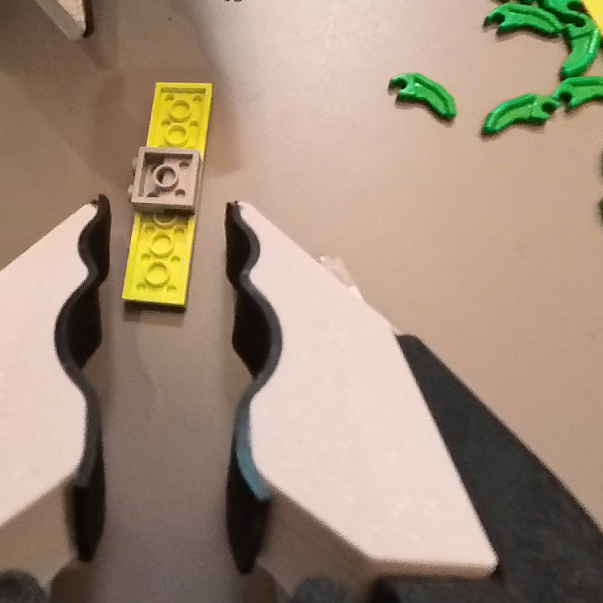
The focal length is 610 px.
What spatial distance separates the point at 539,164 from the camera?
171 millimetres

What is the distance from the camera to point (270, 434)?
0.259 ft

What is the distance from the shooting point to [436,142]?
0.171 meters

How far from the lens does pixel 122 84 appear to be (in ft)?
0.558

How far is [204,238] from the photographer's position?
16.0cm
